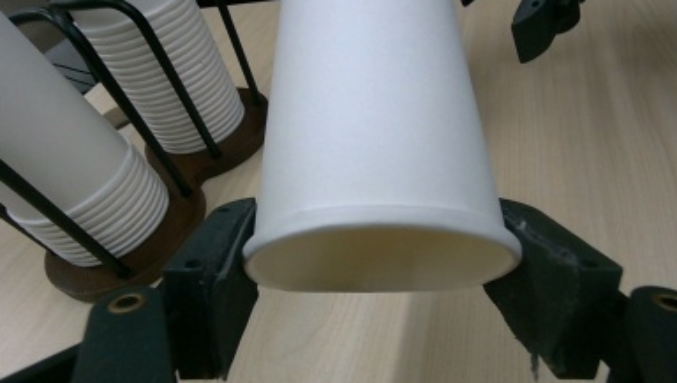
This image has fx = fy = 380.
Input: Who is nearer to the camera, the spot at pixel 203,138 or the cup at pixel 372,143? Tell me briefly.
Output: Closer: the cup at pixel 372,143
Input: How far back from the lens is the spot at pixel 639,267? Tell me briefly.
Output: It's about 18.0cm away.
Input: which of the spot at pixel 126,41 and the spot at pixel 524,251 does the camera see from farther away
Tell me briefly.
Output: The spot at pixel 126,41 is farther.
